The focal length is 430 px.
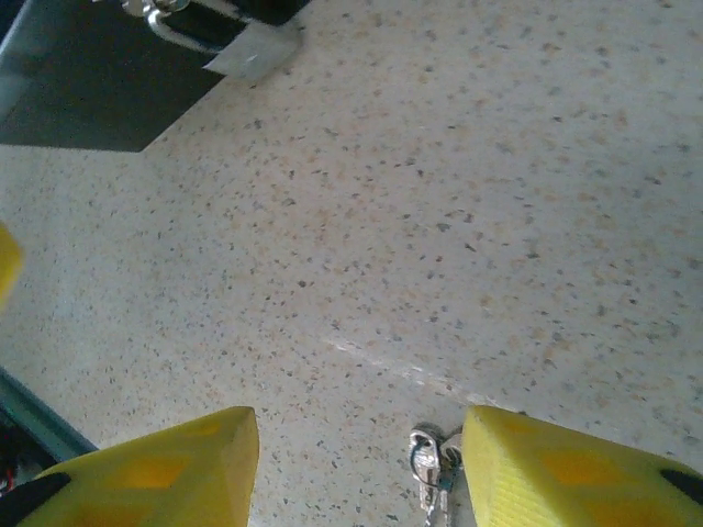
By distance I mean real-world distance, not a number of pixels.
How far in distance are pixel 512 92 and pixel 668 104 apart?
0.042m

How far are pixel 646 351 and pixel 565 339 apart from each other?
2.2cm

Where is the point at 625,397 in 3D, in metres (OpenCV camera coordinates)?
(0.084, 0.040, 0.132)

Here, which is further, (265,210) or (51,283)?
(51,283)

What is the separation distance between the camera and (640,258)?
0.406ft

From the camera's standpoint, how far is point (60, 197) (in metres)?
0.297

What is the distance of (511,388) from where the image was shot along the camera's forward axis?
0.494ft

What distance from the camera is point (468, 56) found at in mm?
140

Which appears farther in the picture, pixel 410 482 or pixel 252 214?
pixel 252 214

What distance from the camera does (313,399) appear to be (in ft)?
0.661

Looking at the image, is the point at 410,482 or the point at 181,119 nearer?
the point at 410,482

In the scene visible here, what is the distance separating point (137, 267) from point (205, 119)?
0.107 metres

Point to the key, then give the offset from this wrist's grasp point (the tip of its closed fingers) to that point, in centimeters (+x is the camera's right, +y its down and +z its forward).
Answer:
(431,471), offset (3.0, 4.8, 8.0)

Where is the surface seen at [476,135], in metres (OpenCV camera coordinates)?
(0.041, -0.044, 0.143)

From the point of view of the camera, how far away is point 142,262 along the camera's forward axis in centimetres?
25.7

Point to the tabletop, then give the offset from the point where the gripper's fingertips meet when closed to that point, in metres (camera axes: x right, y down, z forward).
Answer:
[494, 220], offset (0.046, -0.051, 0.051)

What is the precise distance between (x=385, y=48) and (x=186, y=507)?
152mm

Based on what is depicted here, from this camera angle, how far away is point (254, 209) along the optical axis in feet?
0.661

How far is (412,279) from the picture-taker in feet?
0.538
